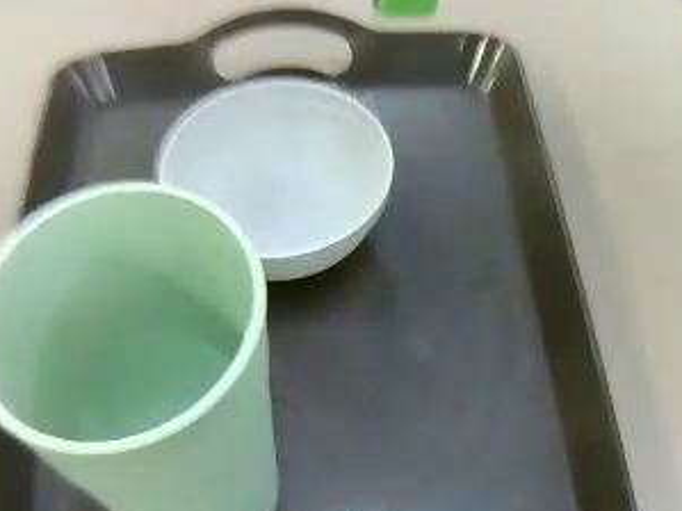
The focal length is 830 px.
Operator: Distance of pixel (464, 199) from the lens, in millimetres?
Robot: Approximately 455 mm.
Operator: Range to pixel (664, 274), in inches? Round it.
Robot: Estimated at 17 in.
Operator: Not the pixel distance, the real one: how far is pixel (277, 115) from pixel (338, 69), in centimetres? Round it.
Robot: Just about 9 cm.
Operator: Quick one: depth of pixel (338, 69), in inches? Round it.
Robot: Roughly 20 in from the viewpoint.
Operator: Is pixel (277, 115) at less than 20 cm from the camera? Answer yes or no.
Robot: No
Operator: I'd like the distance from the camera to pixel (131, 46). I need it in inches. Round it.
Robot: It's 21 in away.
